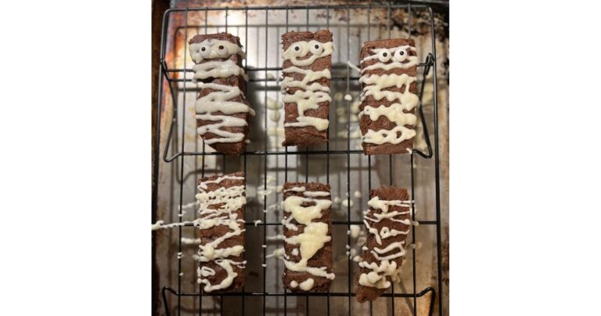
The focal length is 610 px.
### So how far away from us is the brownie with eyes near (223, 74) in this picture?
20.0 in.

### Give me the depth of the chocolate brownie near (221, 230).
19.8 in.

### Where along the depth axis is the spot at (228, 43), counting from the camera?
20.1 in.

